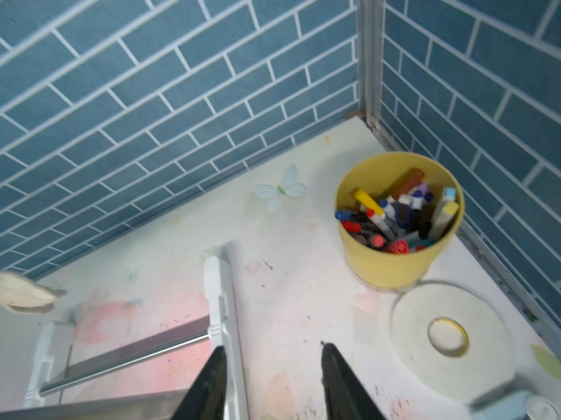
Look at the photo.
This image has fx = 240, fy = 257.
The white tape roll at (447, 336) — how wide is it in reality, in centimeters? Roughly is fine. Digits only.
12
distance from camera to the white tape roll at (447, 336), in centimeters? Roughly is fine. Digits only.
30
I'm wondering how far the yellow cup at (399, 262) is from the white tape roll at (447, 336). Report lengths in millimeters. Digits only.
154
